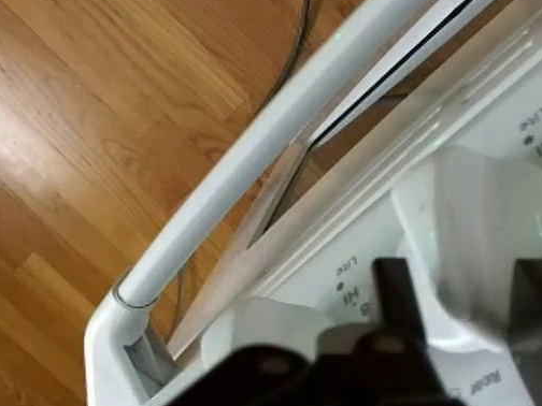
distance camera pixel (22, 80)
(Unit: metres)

about 1.234m

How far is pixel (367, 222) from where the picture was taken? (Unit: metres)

about 0.250m

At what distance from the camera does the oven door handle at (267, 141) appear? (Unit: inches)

about 11.7in

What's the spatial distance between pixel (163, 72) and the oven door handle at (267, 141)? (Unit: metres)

about 0.906m

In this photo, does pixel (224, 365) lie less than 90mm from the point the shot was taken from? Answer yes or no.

no

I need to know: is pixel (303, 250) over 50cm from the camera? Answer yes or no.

no

